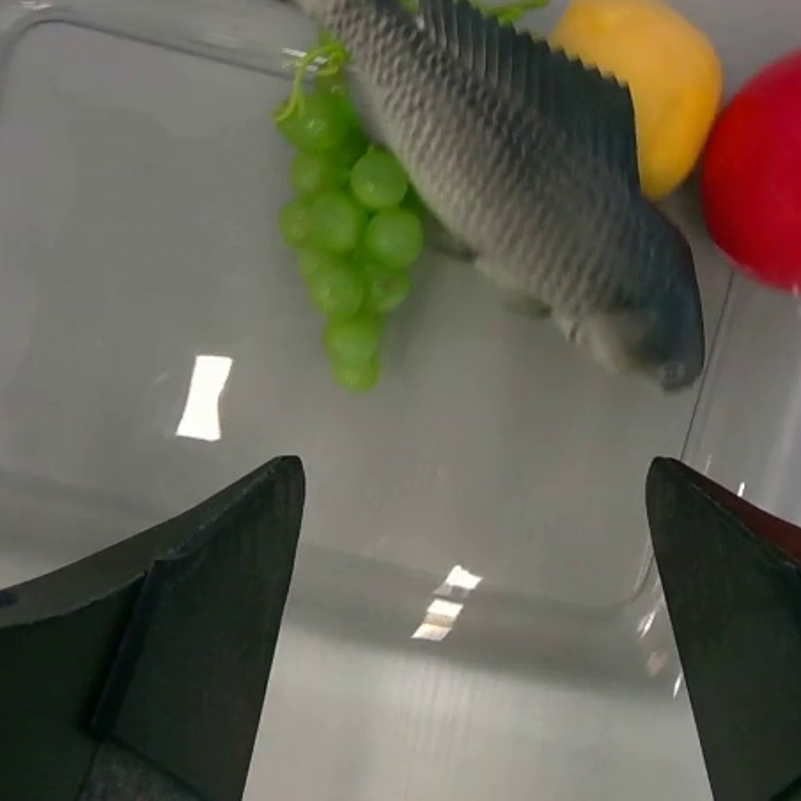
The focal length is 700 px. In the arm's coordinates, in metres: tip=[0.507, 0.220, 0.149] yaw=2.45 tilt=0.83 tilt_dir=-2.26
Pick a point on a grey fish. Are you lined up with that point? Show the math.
Grey fish: pixel (511, 135)
Where the gripper would land if it went straight down: (479, 419)
Gap right in the picture ≈ 0.011 m
Gap up in the picture ≈ 0.084 m
Picture right, in the arm's axes = (cos(yaw), sin(yaw)) = (cos(2.45), sin(2.45)) = (-0.770, 0.638)
Picture up, in the arm's axes = (-sin(yaw), cos(yaw)) = (-0.638, -0.770)
Move = gap right × picture right + gap up × picture up = 0.011 × (-0.770, 0.638) + 0.084 × (-0.638, -0.770) = (-0.062, -0.058) m
Goal = tip + move = (0.507, 0.220) + (-0.062, -0.058) = (0.445, 0.162) m
Length of the move = √((-0.062)² + (-0.058)²) = 0.085 m
Lined up (within 0.02 m)? 0.085 ≥ 0.02, so no
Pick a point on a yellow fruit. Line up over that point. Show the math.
Yellow fruit: pixel (621, 31)
Where the gripper would land if it went straight down: (479, 419)
Gap right in the picture ≈ 0.043 m
Gap up in the picture ≈ 0.120 m
Picture right, in the arm's axes = (cos(yaw), sin(yaw)) = (cos(2.45), sin(2.45)) = (-0.770, 0.638)
Picture up, in the arm's axes = (-sin(yaw), cos(yaw)) = (-0.638, -0.770)
Move = gap right × picture right + gap up × picture up = 0.043 × (-0.770, 0.638) + 0.120 × (-0.638, -0.770) = (-0.110, -0.065) m
Goal = tip + move = (0.507, 0.220) + (-0.110, -0.065) = (0.397, 0.155) m
Length of the move = √((-0.110)² + (-0.065)²) = 0.128 m
Lined up before the move (within 0.02 m)? 0.128 ≥ 0.02, so no
